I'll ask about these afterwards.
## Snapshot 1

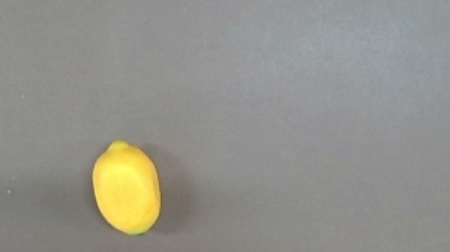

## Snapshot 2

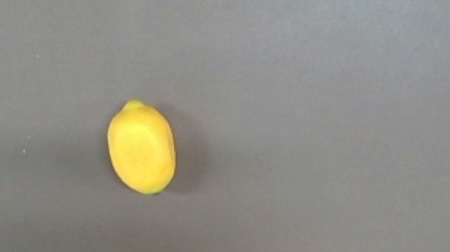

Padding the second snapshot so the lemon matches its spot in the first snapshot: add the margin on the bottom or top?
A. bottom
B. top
B. top
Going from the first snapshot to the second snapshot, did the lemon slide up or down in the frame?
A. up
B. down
A. up
